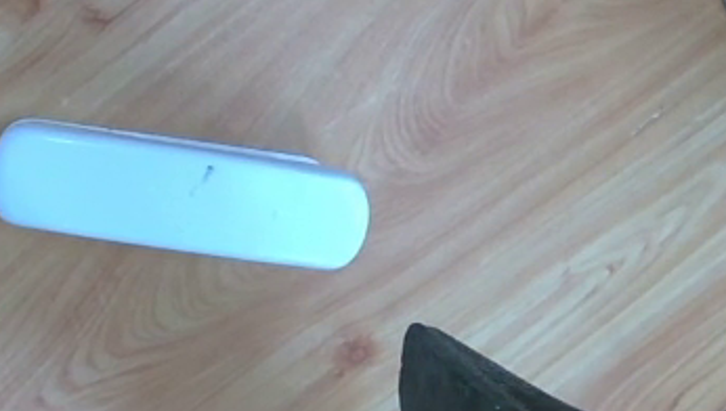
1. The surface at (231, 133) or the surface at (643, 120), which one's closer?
The surface at (231, 133).
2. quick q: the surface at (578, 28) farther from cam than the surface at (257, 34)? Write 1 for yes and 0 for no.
1
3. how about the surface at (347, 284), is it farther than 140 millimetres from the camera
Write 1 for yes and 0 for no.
1
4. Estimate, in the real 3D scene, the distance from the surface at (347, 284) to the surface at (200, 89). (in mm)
83 millimetres.
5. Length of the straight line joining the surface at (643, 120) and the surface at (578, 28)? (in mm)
42 millimetres.
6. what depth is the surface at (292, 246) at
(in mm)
249 millimetres.
